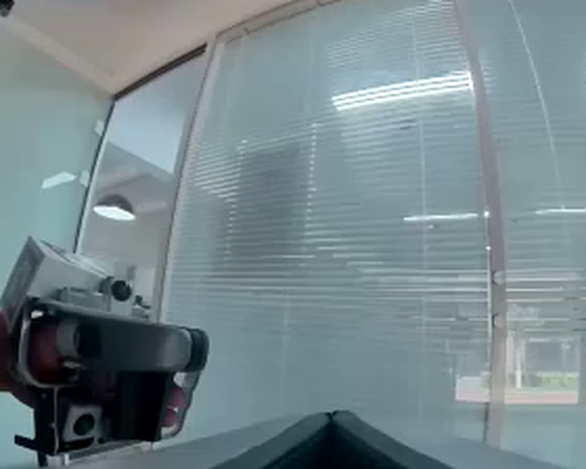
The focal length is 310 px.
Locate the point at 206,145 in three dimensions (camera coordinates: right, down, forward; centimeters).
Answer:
(-33.0, -33.5, 118.1)

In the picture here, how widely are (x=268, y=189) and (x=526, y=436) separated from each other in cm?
92.8

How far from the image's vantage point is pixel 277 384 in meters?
0.785

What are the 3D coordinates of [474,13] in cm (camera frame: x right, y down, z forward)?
(54.2, -71.4, 79.3)

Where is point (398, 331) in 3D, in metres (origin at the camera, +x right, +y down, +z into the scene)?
(0.241, 0.225, 0.677)

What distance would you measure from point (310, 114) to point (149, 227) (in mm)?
804

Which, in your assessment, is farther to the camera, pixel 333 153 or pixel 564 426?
pixel 333 153

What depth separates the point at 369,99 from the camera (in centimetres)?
88.6

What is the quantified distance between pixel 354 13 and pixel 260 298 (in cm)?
104.2

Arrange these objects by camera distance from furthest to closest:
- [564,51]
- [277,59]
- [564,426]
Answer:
[277,59] → [564,51] → [564,426]

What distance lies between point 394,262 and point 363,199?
7.47 inches

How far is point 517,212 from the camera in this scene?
0.603 meters

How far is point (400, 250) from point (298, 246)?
28.2 cm

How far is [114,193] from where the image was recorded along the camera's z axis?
154.0cm

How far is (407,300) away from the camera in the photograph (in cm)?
69.0

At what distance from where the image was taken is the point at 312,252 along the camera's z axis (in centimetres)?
84.2

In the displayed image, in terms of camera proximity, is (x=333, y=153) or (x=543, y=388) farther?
(x=333, y=153)

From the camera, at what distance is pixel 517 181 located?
0.621m

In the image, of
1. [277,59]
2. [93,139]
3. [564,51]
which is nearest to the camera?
[564,51]

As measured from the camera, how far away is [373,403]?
0.655 meters

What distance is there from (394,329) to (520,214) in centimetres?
39.5

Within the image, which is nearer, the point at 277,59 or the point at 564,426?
the point at 564,426

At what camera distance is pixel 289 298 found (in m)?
0.838
